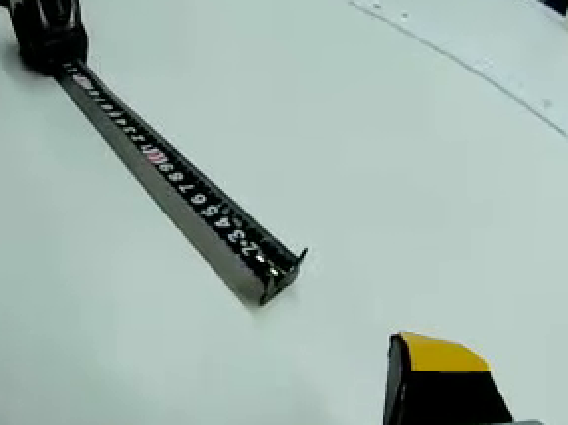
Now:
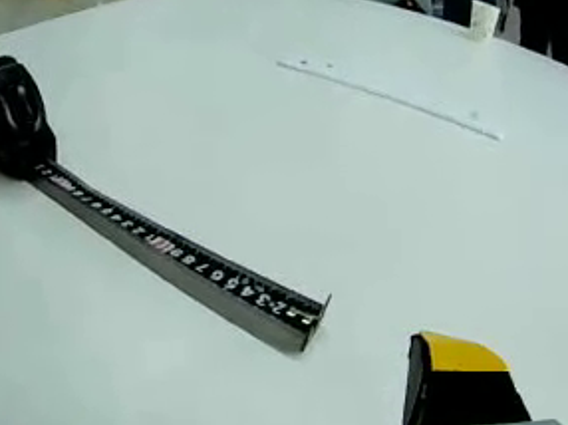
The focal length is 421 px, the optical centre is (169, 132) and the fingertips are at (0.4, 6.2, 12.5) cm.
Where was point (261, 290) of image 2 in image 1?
[238, 225]
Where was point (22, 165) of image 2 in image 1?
[49, 61]
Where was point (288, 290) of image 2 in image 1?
[266, 232]
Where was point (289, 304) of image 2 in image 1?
[261, 248]
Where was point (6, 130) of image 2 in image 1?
[37, 25]
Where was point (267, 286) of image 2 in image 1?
[245, 222]
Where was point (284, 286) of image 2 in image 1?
[263, 227]
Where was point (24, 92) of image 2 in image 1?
out of view
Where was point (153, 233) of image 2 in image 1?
[152, 143]
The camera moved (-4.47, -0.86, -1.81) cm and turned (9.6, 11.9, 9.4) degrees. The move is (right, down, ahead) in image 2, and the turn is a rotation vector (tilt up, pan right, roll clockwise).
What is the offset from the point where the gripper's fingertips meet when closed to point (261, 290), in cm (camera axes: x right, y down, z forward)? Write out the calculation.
Match in image 1: (238, 225)
Lens distortion: large, but it has little effect on this depth
With the camera's turn undone = (238, 225) rotated by (-9.6, -11.9, -9.4) degrees = (172, 294)
Parallax in x = 172 − 261 = -89 px
Pixels from centre = 172 − 169 = 3 px
Depth = (focal length × move right − pixels from centre × move ahead) / parallax = (421 × (-4.47) − 3 × (-1.81)) / (-89) = (-1881.87 − (-5.43)) / (-89) = -1876.44 / (-89) = 21.1 cm
Right of the camera ≈ 4.9 cm
Down from the camera ≈ 8.4 cm
Offset = (right, down, depth) − fingertips = (4.9, 8.4, 21.1) − (0.4, 6.2, 12.5) = (4.5, 2.2, 8.6) cm
Between the fingers? no
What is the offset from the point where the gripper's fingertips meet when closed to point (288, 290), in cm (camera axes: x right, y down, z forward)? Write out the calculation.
Match in image 1: (266, 232)
Lens distortion: large, but it has little effect on this depth
With the camera's turn undone = (266, 232) rotated by (-9.6, -11.9, -9.4) degrees = (201, 295)
Parallax in x = 201 − 288 = -87 px
Pixels from centre = 201 − 169 = 32 px
Depth = (focal length × move right − pixels from centre × move ahead) / parallax = (421 × (-4.47) − 32 × (-1.81)) / (-87) = (-1881.87 − (-57.92)) / (-87) = -1823.95 / (-87) = 21.0 cm
Right of the camera ≈ 6.4 cm
Down from the camera ≈ 8.5 cm
Offset = (right, down, depth) − fingertips = (6.4, 8.5, 21.0) − (0.4, 6.2, 12.5) = (6.0, 2.3, 8.5) cm
Between the fingers? no
